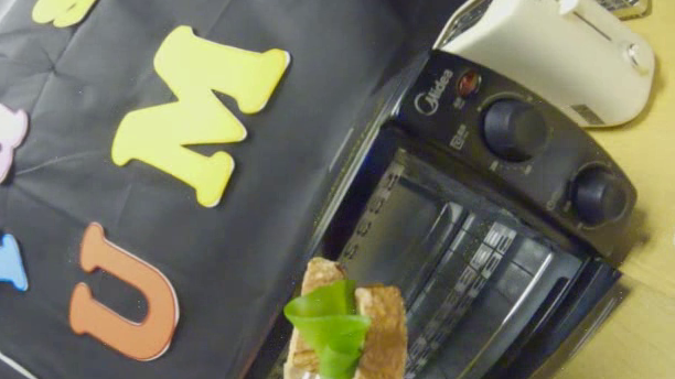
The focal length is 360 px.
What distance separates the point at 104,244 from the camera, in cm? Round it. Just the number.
65

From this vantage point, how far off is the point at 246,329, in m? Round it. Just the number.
0.65

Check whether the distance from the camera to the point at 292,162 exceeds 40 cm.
yes

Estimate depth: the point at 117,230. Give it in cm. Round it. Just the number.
66

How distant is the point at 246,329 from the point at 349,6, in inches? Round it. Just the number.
30

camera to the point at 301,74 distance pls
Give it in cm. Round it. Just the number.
63

